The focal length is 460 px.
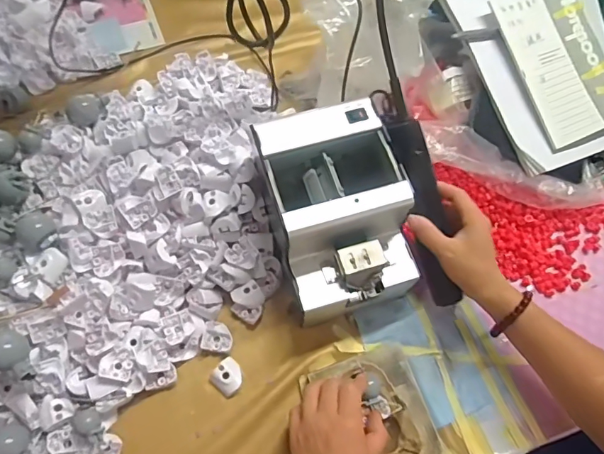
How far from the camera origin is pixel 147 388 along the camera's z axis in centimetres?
46.9

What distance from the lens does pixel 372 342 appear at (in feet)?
1.71

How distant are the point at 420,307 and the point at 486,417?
13.4 centimetres

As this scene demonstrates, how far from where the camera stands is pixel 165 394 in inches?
18.87

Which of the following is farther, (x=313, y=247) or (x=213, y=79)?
(x=213, y=79)

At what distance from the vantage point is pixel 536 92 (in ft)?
1.92

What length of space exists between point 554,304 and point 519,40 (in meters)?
0.34

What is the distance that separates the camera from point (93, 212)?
48.9 centimetres

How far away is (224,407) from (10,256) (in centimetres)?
27.6

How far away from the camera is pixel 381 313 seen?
1.765 ft

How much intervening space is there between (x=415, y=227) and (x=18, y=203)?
433 mm

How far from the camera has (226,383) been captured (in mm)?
478

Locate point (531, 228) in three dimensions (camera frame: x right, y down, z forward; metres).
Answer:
(0.290, 0.001, 0.579)

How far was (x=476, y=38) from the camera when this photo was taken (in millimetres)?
604

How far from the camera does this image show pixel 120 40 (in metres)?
0.67

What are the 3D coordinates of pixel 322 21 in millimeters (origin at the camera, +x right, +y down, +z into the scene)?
(20, -201, 449)

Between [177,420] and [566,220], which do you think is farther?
[566,220]

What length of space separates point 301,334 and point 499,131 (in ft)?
1.15

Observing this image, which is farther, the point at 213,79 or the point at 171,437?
the point at 213,79

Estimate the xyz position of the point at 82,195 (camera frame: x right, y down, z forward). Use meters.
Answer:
(-0.238, -0.034, 0.497)

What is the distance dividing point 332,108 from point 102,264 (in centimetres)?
29.1

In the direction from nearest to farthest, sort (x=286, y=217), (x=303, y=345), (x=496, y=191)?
(x=286, y=217)
(x=303, y=345)
(x=496, y=191)

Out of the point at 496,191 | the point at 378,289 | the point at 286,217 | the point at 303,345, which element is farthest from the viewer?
the point at 496,191
